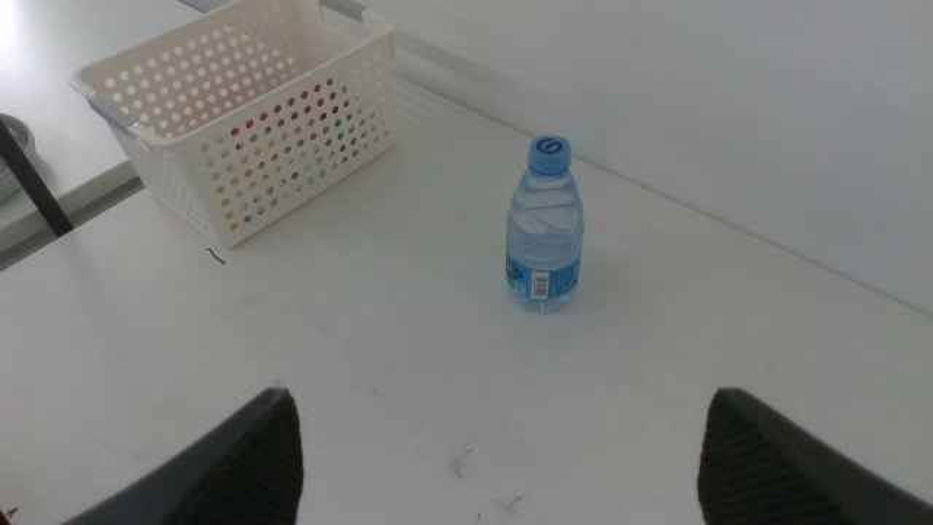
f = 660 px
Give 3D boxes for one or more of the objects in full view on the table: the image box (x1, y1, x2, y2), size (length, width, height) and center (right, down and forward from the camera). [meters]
blue plastic water bottle: [506, 136, 585, 312], [0.059, 0.036, 0.172], [0.063, -0.021, 0.541] m

